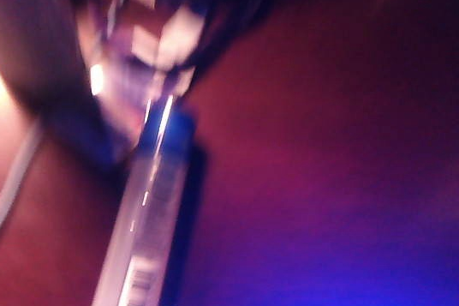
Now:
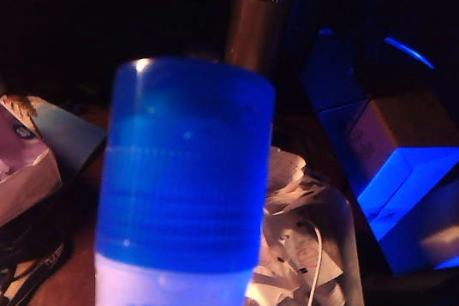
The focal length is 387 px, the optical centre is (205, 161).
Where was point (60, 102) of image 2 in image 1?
out of view
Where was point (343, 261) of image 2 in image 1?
out of view
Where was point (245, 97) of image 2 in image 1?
moved
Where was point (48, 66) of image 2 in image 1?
out of view
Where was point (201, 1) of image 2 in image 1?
out of view
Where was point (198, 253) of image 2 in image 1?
moved
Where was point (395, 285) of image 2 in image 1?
out of view
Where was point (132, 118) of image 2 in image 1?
moved
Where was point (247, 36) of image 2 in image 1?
out of view
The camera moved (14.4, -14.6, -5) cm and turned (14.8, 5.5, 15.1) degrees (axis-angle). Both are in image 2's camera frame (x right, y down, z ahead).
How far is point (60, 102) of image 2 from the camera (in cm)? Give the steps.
In image 1: out of view, so can't triangulate
Depth by eye ≈ 54.9 cm
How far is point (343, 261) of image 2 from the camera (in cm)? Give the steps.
In image 1: out of view, so can't triangulate
Depth by eye ≈ 37.5 cm
